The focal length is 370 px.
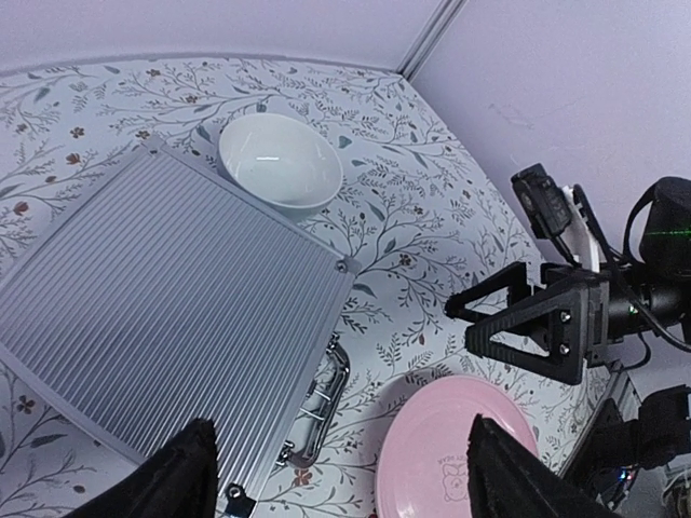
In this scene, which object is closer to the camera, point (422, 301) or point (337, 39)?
point (422, 301)

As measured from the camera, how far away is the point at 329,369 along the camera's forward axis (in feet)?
0.97

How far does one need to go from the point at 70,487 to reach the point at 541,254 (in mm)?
711

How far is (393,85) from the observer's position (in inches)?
25.50

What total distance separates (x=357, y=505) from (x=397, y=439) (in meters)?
0.06

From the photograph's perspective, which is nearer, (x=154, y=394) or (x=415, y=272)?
(x=154, y=394)

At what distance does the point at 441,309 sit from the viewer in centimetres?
38.8

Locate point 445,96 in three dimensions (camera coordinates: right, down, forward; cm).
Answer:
(21.6, -32.9, 70.1)

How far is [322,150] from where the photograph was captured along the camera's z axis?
1.154 ft

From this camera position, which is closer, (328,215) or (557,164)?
(328,215)

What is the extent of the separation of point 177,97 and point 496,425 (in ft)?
1.49

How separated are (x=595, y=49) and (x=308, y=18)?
1.569ft

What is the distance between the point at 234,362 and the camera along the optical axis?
206 millimetres

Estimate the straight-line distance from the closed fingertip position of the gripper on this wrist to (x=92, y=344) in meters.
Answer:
0.16

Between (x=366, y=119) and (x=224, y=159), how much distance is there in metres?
0.31

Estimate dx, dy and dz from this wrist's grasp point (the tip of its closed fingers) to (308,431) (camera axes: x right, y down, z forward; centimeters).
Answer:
(-2.6, 8.3, 16.5)

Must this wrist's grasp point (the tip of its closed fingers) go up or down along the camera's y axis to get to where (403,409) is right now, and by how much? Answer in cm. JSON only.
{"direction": "down", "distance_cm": 7.1}

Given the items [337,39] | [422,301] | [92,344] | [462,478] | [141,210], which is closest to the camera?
[92,344]

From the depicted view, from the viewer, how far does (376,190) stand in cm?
44.8

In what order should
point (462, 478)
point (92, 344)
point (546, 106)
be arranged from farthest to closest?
point (546, 106), point (462, 478), point (92, 344)

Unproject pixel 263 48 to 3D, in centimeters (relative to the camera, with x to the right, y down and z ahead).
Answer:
(-12.8, -33.8, 53.0)

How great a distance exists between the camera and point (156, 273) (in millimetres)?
211

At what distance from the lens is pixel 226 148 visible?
11.98 inches

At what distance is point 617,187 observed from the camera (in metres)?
0.47

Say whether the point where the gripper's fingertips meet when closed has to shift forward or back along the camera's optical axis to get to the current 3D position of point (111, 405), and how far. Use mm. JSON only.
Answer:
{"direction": "forward", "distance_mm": 66}

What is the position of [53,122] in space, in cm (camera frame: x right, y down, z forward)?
(-30.9, -14.1, 29.2)
